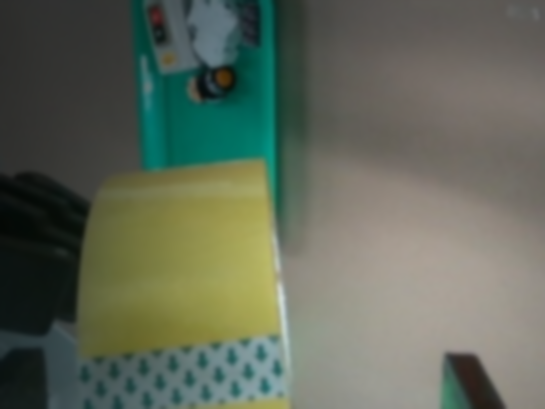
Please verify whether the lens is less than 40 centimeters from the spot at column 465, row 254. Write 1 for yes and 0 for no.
0
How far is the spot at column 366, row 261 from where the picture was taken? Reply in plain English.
The distance between the lens and the spot at column 366, row 261 is 76 centimeters.
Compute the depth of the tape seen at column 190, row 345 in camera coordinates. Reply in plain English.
Measured from the camera, the tape seen at column 190, row 345 is 17 centimeters away.
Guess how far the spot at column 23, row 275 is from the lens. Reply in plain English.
In camera coordinates, the spot at column 23, row 275 has a depth of 26 centimeters.
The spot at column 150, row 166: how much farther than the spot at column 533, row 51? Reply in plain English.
In this image, the spot at column 150, row 166 is behind the spot at column 533, row 51 by roughly 43 centimeters.
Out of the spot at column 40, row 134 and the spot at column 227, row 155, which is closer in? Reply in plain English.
When the spot at column 40, row 134 and the spot at column 227, row 155 are compared by distance to the camera, the closer is the spot at column 227, row 155.
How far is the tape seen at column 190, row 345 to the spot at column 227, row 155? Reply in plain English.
The tape seen at column 190, row 345 and the spot at column 227, row 155 sit about 71 centimeters from each other.
